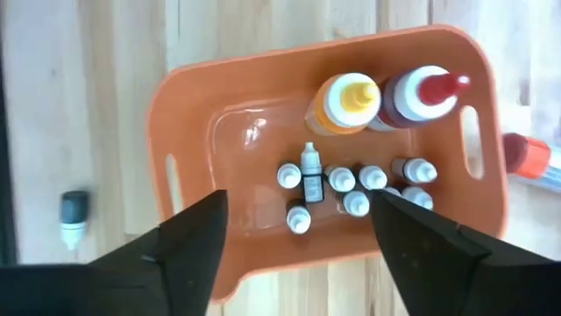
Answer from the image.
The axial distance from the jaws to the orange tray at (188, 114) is 107mm.
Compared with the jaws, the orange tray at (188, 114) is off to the left.
